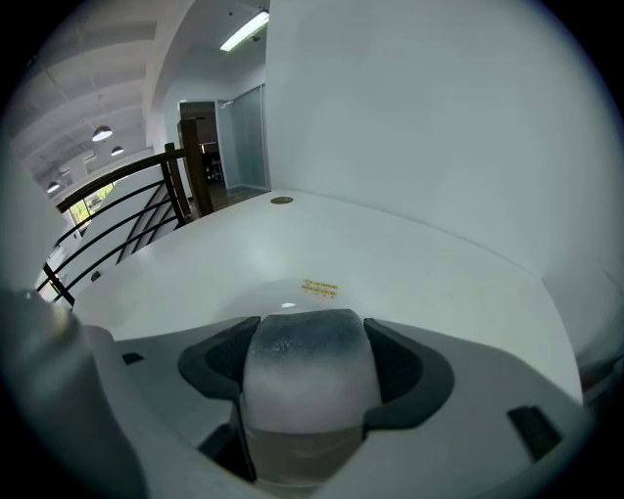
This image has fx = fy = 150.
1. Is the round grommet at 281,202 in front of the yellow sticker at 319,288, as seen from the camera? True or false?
false
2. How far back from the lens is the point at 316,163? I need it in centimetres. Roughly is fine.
40cm
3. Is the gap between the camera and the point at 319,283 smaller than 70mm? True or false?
false
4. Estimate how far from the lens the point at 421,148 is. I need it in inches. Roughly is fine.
9in
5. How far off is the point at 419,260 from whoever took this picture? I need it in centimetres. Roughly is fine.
20cm
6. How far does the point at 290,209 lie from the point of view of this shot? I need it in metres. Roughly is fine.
0.34m
